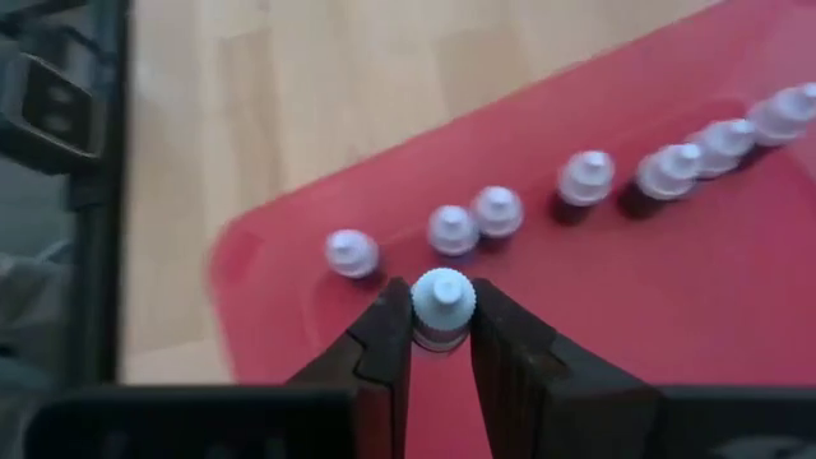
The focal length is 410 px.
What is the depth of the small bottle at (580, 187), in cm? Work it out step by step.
True span ≈ 1.9 cm
Edges: (559, 180), (606, 196)
Span in pixels = √((606 − 559)² + (196 − 180)²) = 50 px
Distance from the camera = focal length × true span / span in pixels = 410 × 1.9 / 50 = 15.6 cm
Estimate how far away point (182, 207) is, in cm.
22.4
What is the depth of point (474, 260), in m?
0.192
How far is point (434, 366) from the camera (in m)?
0.180
